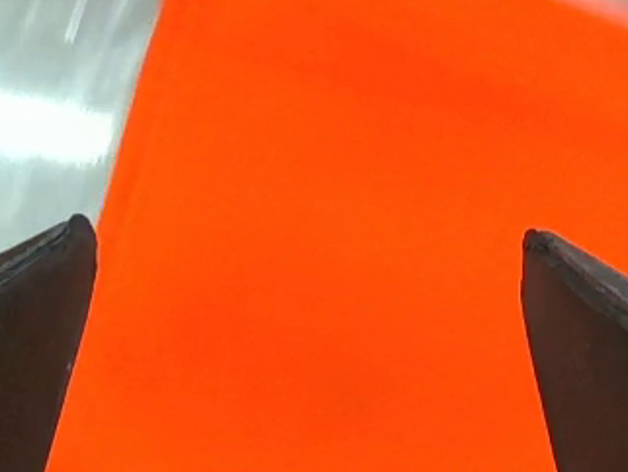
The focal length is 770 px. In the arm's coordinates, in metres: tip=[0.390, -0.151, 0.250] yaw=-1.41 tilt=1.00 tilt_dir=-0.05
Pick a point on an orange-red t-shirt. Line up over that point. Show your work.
Orange-red t-shirt: pixel (360, 324)
Going straight down, the gripper lands at: (176, 224)
Gap right in the picture: about 0.096 m
Gap up in the picture: about -0.051 m
Picture right, in the arm's axes = (cos(yaw), sin(yaw)) = (cos(-1.41), sin(-1.41)) = (0.160, -0.987)
Picture up, in the arm's axes = (-sin(yaw), cos(yaw)) = (0.987, 0.160)
Move = gap right * picture right + gap up * picture up = 0.096 * (0.160, -0.987) + (-0.051) * (0.987, 0.160) = (-0.035, -0.103) m
Goal = tip + move = (0.390, -0.151) + (-0.035, -0.103) = (0.355, -0.254) m
Length of the move = sqrt((-0.035)^2 + (-0.103)^2) = 0.109 m
Lined up before moving (within 0.02 m)? 0.109 >= 0.02, so no
